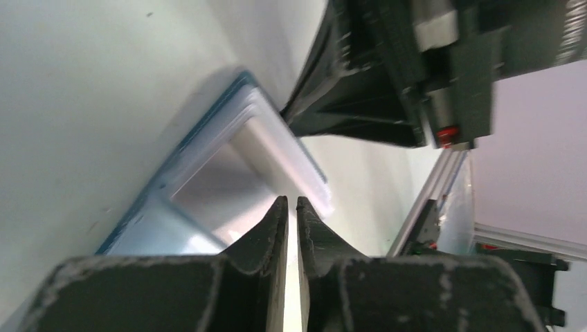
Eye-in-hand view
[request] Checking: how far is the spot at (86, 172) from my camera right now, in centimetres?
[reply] 11.5 centimetres
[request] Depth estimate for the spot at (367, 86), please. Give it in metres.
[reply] 0.127 metres
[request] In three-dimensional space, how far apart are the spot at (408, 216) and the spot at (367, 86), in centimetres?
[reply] 28.0 centimetres
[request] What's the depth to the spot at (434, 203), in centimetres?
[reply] 40.5 centimetres
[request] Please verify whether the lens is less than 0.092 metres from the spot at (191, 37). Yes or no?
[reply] No
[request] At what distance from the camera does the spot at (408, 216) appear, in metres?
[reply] 0.367 metres
